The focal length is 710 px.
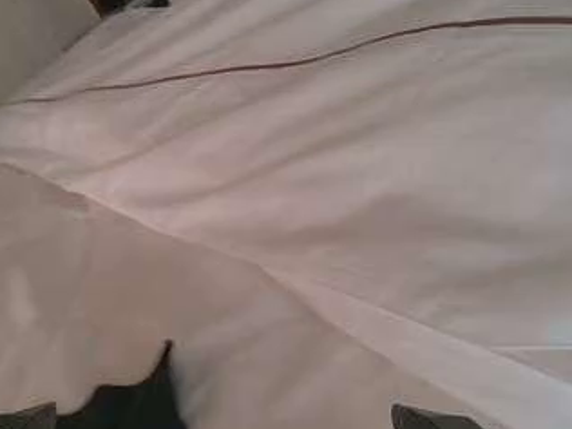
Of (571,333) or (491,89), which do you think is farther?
(491,89)

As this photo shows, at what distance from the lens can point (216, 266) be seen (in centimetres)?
55.1

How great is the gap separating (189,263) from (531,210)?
1.004ft

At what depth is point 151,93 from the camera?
30.36 inches

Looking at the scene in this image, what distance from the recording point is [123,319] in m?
0.536

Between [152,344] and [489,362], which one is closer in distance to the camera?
[489,362]

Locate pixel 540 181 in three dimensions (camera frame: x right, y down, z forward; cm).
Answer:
(11.5, -1.4, 34.3)

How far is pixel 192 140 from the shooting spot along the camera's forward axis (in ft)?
1.991

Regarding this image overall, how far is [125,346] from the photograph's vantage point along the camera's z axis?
19.84 inches

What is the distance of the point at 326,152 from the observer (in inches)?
18.08

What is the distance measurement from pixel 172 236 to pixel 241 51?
0.626ft

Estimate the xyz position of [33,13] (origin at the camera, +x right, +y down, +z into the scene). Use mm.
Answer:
(-1249, -996, 3425)

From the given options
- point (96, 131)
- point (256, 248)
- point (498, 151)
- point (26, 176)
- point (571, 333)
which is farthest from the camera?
point (26, 176)

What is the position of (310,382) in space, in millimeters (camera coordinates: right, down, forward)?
(13, 94, 394)

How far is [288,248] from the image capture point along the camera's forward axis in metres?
0.441

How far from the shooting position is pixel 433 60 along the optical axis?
44.4 centimetres

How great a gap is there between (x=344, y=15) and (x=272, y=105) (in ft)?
0.334

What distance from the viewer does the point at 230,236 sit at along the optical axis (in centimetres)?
52.0

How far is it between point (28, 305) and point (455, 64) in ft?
1.492

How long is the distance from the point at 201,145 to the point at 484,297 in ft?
1.073

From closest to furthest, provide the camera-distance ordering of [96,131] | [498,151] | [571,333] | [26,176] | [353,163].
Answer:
[571,333] → [498,151] → [353,163] → [96,131] → [26,176]

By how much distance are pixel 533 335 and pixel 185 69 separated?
20.93 inches

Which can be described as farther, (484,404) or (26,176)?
(26,176)
